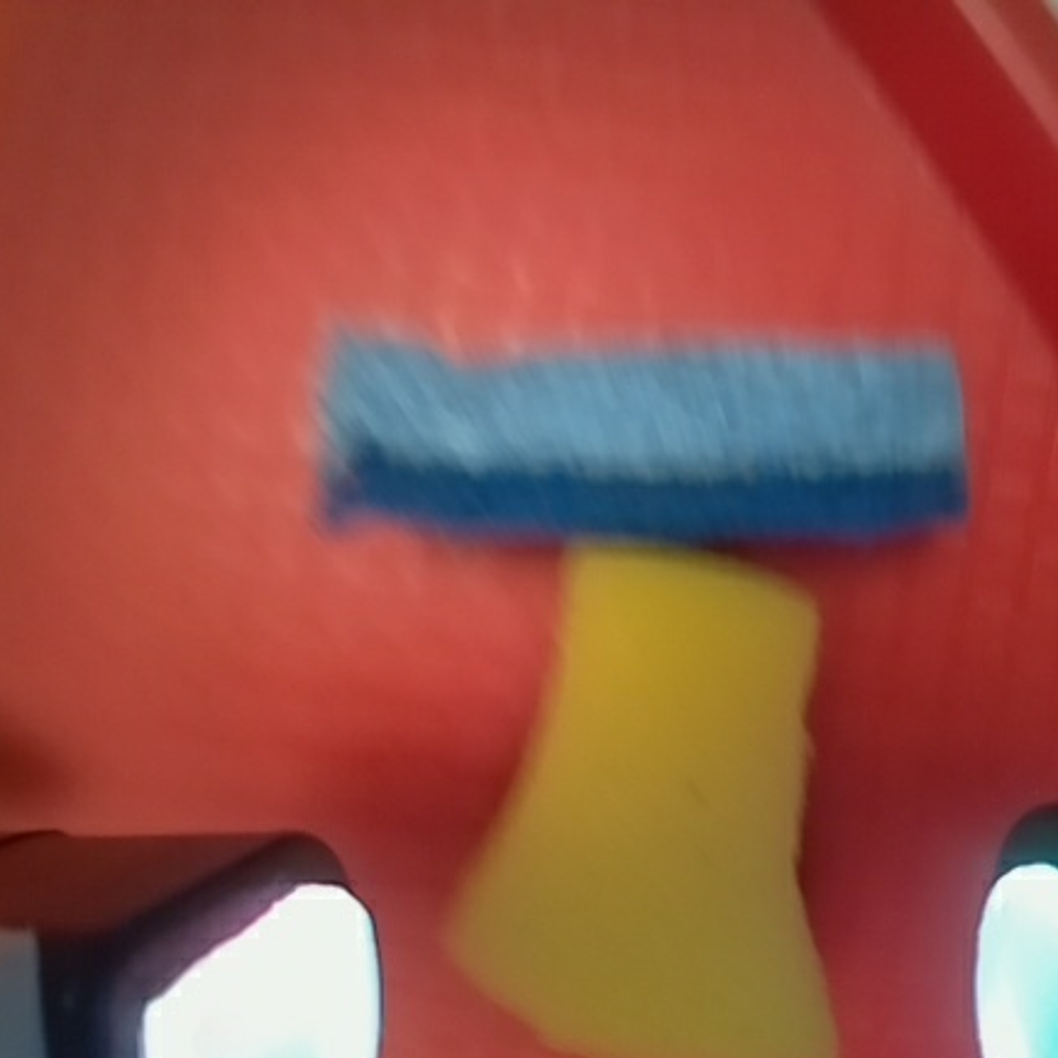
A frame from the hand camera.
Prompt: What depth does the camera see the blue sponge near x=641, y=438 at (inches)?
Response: About 3.0 in.

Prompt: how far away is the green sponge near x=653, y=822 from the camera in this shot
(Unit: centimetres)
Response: About 8.1 cm.

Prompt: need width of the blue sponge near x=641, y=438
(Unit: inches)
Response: About 0.7 in.

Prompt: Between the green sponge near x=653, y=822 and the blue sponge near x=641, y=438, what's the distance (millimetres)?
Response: About 38 mm.

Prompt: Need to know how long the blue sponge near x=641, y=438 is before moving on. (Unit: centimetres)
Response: About 6.2 cm.

